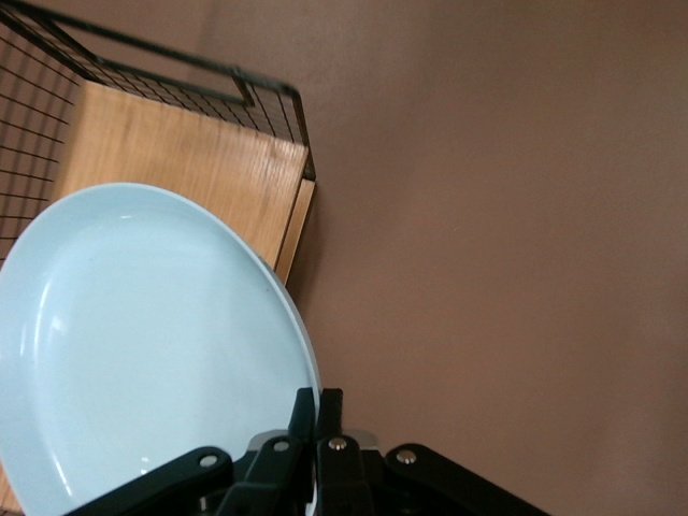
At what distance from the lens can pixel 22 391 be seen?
0.182m

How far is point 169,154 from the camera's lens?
0.268 meters

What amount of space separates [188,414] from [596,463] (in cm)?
48.4

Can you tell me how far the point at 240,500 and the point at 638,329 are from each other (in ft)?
1.676

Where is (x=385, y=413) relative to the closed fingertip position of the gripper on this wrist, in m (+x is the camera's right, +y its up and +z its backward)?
(0.053, -0.107, -0.286)

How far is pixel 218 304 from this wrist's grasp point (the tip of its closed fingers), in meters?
0.058

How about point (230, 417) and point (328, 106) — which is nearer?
point (230, 417)

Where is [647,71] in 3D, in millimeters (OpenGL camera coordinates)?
(327, 204, -447)

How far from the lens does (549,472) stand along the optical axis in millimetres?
464

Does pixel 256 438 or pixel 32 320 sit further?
pixel 32 320

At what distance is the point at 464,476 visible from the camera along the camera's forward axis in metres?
0.100

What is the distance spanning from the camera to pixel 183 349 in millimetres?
175

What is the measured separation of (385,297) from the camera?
1.462ft

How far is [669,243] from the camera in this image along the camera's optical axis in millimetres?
457

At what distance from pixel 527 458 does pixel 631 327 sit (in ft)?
0.615

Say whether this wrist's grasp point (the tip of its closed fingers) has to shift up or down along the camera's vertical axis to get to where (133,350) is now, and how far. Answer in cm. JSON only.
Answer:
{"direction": "up", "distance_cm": 2.0}

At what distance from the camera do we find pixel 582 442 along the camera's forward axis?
1.527 ft

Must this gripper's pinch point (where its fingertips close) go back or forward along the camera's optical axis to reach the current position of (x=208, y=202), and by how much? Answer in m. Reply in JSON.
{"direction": "forward", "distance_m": 0.108}

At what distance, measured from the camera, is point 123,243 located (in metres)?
0.176

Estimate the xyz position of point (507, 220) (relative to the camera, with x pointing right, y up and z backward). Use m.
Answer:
(0.174, 0.042, -0.448)

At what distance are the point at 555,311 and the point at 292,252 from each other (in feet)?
0.964

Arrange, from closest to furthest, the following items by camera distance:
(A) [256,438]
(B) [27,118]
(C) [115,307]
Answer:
(A) [256,438] → (C) [115,307] → (B) [27,118]

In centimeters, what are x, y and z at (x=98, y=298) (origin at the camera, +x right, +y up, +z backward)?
(-11.0, -1.7, -18.3)

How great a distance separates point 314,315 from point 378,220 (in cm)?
12.1

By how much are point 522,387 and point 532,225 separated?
180mm

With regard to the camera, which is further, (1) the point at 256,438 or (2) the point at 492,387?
(2) the point at 492,387

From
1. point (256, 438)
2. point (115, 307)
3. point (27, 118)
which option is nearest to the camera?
point (256, 438)
